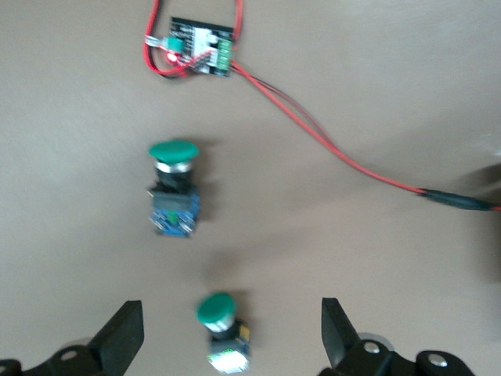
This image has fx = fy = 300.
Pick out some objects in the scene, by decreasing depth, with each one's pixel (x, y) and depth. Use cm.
1. green push button switch: [218, 307]; 29.3 cm
2. red wire: [320, 130]; 24.9 cm
3. green push button switch: [171, 152]; 24.1 cm
4. small circuit board: [197, 37]; 22.4 cm

